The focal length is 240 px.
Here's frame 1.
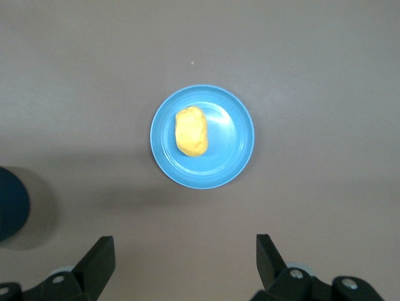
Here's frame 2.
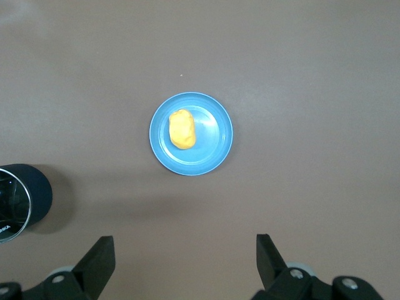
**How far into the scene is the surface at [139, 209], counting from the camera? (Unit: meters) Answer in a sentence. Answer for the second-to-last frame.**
The surface at [139, 209] sits about 0.496 m away.

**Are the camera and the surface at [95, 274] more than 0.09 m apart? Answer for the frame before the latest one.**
yep

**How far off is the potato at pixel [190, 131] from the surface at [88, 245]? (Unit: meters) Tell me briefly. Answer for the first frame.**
Best guess: 0.329 m.

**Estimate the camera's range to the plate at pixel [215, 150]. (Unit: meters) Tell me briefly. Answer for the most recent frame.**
Roughly 0.583 m.

